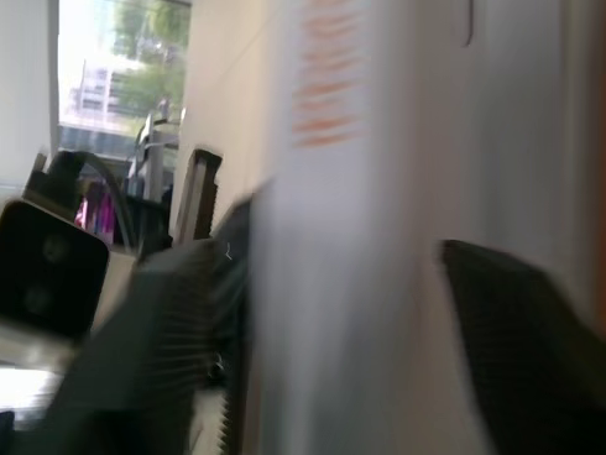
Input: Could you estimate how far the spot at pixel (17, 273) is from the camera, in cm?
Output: 14.9
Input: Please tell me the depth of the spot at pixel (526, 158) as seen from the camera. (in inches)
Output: 5.2
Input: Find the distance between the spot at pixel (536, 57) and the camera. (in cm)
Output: 13.6
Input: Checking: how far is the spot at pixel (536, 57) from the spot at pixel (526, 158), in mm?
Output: 30
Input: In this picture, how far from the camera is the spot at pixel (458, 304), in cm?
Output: 8.8
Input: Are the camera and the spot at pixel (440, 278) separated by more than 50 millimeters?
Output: Yes.
